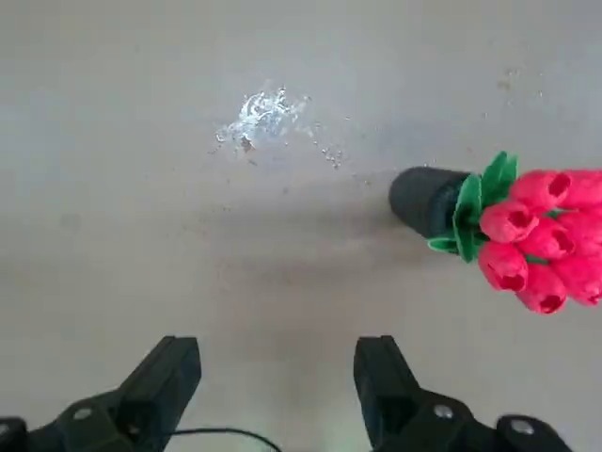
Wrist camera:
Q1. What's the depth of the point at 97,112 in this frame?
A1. 55.3 centimetres.

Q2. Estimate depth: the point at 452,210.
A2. 39.8 centimetres.

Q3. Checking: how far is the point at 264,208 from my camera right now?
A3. 58.9 centimetres.

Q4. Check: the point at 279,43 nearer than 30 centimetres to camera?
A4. No.

